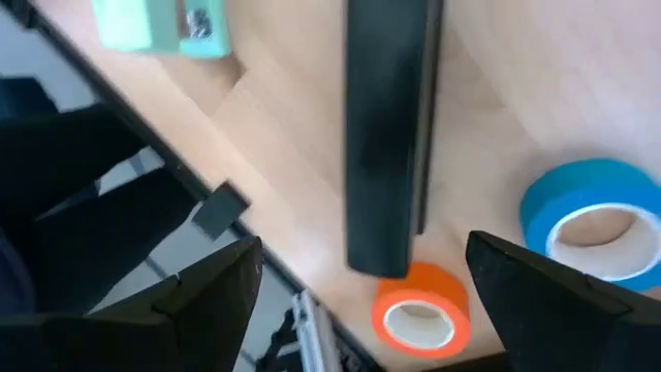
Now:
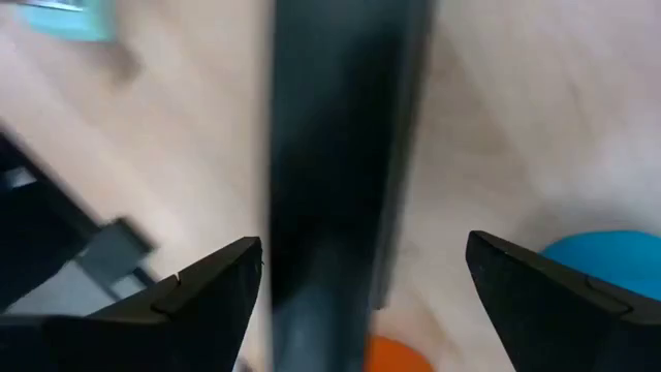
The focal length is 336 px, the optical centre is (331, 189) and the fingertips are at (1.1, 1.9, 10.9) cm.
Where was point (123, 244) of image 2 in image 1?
[228, 202]
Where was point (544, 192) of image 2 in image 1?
[536, 139]
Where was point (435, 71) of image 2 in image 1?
[447, 55]
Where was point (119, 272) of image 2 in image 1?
[223, 224]
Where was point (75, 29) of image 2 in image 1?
[210, 52]
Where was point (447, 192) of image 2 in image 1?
[464, 142]
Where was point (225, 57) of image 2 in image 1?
[306, 57]
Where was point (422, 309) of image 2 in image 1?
[450, 235]
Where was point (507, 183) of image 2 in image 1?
[506, 132]
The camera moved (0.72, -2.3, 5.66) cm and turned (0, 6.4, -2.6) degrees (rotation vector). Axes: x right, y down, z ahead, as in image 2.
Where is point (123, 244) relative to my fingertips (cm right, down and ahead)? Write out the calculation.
Match in image 1: (228, 202)
Lens distortion: small
With the camera's turn undone = (228, 202) rotated by (0, -6.4, 2.6) degrees = (185, 197)
Disparity in x = 185 - 123 = 62 px
Pixels from centre = 185 - 331 = -146 px
Depth = (focal length * move right - pixels from centre * move ahead) / disparity = (336 * 0.72 - (-146) * 5.66) / 62 = (241.92 - (-826.36)) / 62 = 1068.28 / 62 = 17.2 cm
Right of the camera = (x - centre x) * depth / focal length = (123 - 331) * 17.2 / 336 = -10.6 cm
Down from the camera = (y - centre y) * depth / focal length = (244 - 189) * 17.2 / 336 = 2.8 cm
Offset = (right, down, depth) - fingertips = (-10.6, 2.8, 17.2) - (1.1, 1.9, 10.9) = (-11.7, 0.9, 6.3) cm
Is that point where the fingertips would close? no
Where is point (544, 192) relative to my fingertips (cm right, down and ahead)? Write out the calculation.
Match in image 1: (536, 139)
Lens distortion: small
With the camera's turn undone = (536, 139) rotated by (0, -6.4, 2.6) degrees = (489, 150)
Disparity in x = 489 - 544 = -55 px
Pixels from centre = 489 - 331 = 158 px
Depth = (focal length * move right - pixels from centre * move ahead) / disparity = (336 * 0.72 - 158 * 5.66) / (-55) = (241.92 - 894.28) / (-55) = -652.36 / (-55) = 11.9 cm
Right of the camera = (x - centre x) * depth / focal length = (544 - 331) * 11.9 / 336 = 7.5 cm
Down from the camera = (y - centre y) * depth / focal length = (192 - 189) * 11.9 / 336 = 0.1 cm
Offset = (right, down, depth) - fingertips = (7.5, 0.1, 11.9) - (1.1, 1.9, 10.9) = (6.4, -1.8, 1.0) cm
Is that point where the fingertips would close? no
